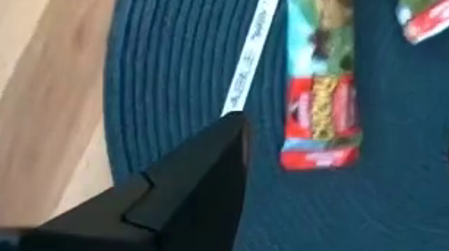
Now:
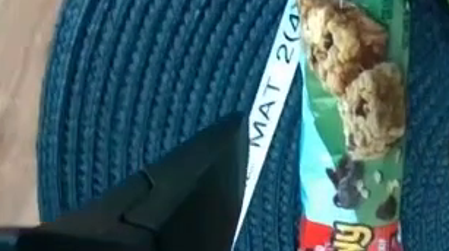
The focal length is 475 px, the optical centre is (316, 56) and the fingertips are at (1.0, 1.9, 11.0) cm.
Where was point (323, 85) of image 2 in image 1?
out of view
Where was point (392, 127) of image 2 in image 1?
[346, 7]
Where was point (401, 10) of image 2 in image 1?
out of view
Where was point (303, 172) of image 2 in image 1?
[290, 46]
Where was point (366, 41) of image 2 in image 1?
out of view
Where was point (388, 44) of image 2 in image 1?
out of view
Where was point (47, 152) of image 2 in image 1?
[115, 42]
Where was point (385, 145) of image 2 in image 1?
[342, 19]
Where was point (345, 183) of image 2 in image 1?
[319, 44]
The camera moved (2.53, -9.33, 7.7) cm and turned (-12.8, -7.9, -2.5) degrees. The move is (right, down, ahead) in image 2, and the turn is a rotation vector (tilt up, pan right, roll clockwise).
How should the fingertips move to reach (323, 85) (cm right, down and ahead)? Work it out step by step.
Match in image 1: out of view, so can't triangulate
Depth by eye ≈ 13.6 cm
Right of the camera = (x - centre x) * depth / focal length = (323 - 316) * 13.6 / 475 = 0.2 cm
Down from the camera = (y - centre y) * depth / focal length = (85 - 56) * 13.6 / 475 = 0.8 cm
Offset = (right, down, depth) - fingertips = (0.2, 0.8, 13.6) - (1.0, 1.9, 11.0) = (-0.8, -1.1, 2.6) cm
Between the fingers? no
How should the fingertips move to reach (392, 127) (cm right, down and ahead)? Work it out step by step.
Match in image 1: (346, 7)
Lens distortion: small
Without the rotation = (346, 7) rotated by (12.8, 7.9, 2.5) degrees = (421, -104)
Parallax in y = -104 - 127 = -231 px
Pixels from centre = -104 - 56 = -160 px
Depth = (focal length * move down - pixels from centre * move ahead) / parallax = (475 * (-9.33) - (-160) * 7.7) / (-231) = (-4431.75 - (-1232)) / (-231) = -3199.75 / (-231) = 13.9 cm
Right of the camera = (x - centre x) * depth / focal length = (392 - 316) * 13.9 / 475 = 2.2 cm
Down from the camera = (y - centre y) * depth / focal length = (127 - 56) * 13.9 / 475 = 2.1 cm
Offset = (right, down, depth) - fingertips = (2.2, 2.1, 13.9) - (1.0, 1.9, 11.0) = (1.2, 0.2, 2.9) cm
Between the fingers? no
